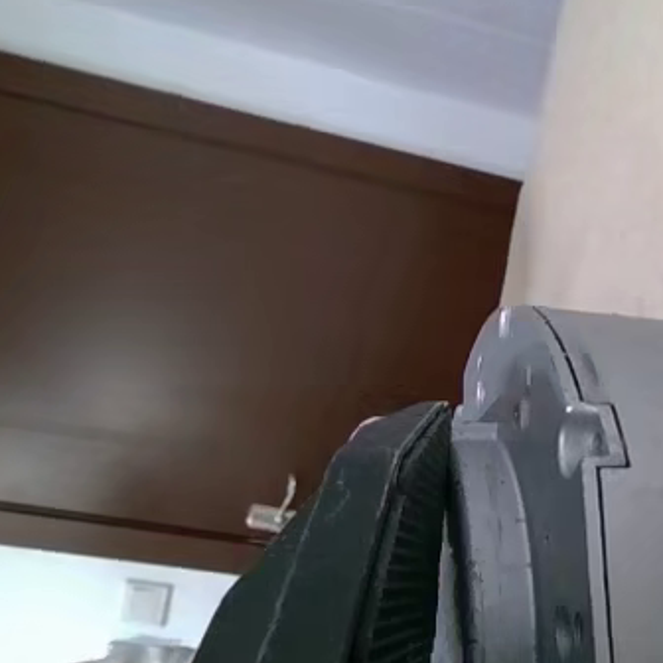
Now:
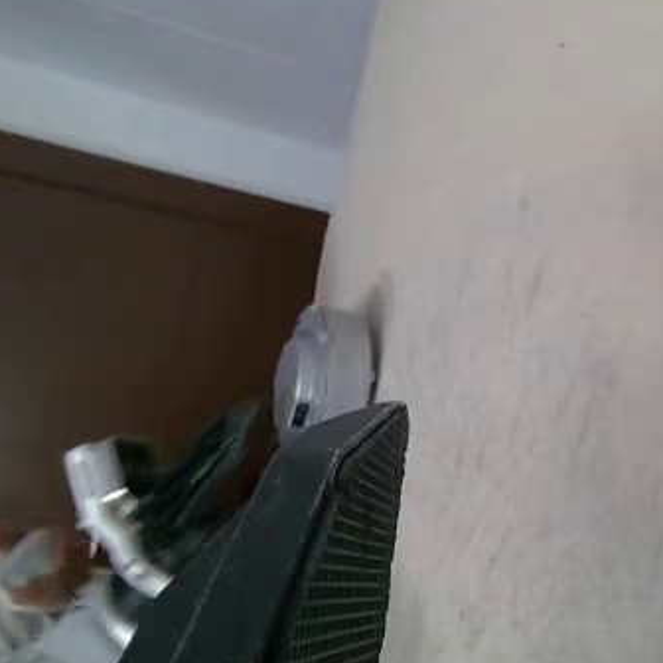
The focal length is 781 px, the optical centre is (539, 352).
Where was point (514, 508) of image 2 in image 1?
out of view
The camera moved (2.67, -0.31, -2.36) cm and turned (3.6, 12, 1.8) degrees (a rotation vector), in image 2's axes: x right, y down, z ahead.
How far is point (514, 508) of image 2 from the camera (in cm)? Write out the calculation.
In image 1: out of view, so can't triangulate
Depth by eye ≈ 22.2 cm
